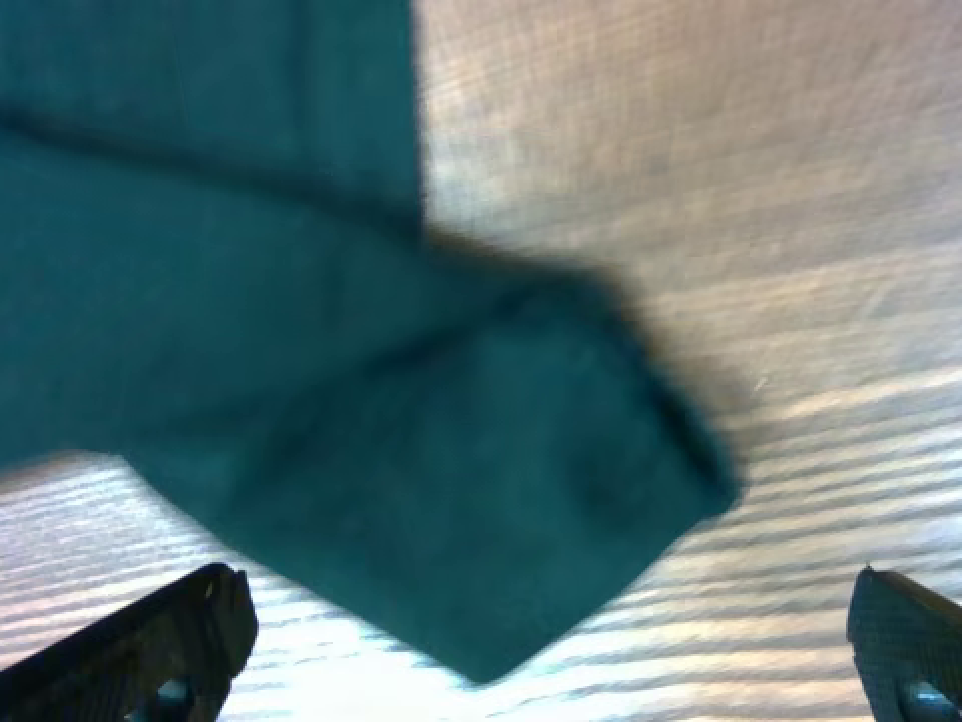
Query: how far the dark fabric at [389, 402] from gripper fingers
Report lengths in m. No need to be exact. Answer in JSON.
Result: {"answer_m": 0.08}
